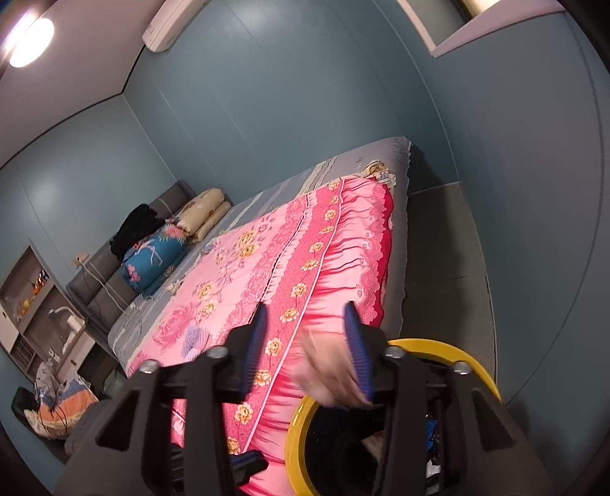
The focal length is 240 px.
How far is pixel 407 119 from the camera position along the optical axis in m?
1.281

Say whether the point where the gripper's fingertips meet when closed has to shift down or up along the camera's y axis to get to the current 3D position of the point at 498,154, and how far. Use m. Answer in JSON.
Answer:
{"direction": "up", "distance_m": 0.220}

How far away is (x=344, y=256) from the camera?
2.036 feet

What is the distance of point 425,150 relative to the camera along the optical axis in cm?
137.4

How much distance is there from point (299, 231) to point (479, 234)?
888 mm

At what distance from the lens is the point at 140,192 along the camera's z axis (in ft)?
6.968

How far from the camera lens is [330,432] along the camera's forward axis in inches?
10.76

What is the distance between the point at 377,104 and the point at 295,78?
0.605 metres

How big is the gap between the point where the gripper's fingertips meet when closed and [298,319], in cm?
43.0

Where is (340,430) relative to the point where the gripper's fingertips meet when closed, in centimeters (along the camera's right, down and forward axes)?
(5.0, 24.3, 14.9)

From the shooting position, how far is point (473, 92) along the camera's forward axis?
0.997 ft

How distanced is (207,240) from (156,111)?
1707mm

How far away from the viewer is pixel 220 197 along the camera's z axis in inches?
88.35

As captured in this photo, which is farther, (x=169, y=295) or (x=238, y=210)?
(x=238, y=210)

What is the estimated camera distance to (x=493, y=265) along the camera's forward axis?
656mm

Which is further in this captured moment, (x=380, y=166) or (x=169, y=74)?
(x=169, y=74)

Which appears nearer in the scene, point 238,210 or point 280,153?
point 280,153

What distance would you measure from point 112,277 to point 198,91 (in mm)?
1910

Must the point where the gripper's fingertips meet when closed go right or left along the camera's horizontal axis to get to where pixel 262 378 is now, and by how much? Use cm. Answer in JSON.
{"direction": "left", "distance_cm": 9.6}

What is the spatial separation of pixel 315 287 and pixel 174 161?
261.4 centimetres

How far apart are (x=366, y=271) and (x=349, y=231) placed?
17.0 cm

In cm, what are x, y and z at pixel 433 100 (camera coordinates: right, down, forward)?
(80.2, -93.4, 111.3)

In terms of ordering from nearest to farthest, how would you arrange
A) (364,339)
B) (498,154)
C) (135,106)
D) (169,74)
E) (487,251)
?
(364,339)
(498,154)
(487,251)
(169,74)
(135,106)

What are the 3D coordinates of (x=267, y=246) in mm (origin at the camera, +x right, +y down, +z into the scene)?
(-160, -6, 946)

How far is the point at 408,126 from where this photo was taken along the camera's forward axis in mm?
1307

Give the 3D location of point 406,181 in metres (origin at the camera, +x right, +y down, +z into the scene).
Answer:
(0.484, -0.323, 1.042)

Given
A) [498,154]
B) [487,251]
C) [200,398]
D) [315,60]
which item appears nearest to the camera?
[200,398]
